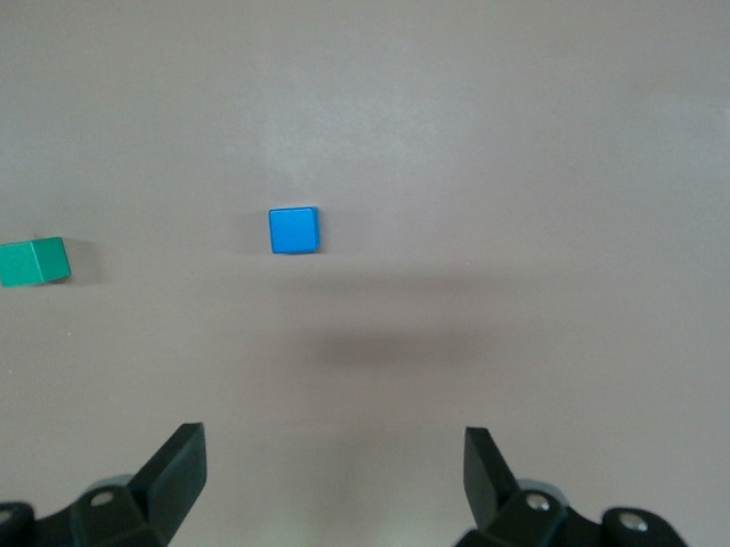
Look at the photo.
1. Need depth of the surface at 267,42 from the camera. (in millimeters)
About 502 millimeters from the camera.
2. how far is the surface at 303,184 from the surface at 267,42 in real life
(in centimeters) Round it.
I get 16 centimeters.
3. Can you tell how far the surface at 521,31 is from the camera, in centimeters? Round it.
Approximately 50 centimeters.
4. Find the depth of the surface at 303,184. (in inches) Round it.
About 21 inches.
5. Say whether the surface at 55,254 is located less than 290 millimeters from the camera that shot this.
nope
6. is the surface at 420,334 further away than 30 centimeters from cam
yep
